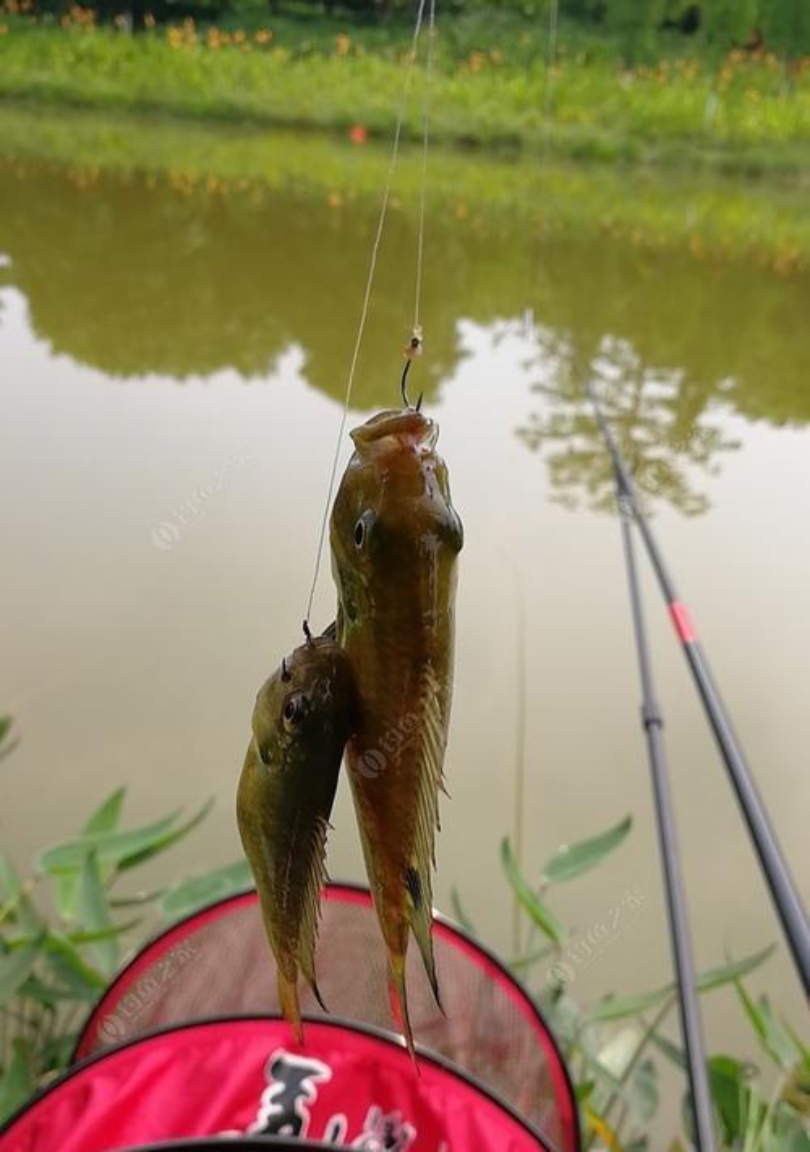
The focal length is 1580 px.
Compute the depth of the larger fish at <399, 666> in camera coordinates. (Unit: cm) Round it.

36

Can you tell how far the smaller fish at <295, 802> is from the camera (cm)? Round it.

38

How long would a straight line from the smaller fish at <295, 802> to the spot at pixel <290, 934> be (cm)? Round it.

3

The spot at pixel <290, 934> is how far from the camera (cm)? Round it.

39

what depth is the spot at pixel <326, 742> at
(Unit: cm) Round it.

37

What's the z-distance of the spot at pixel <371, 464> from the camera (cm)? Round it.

34

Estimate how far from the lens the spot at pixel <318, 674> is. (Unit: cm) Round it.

36

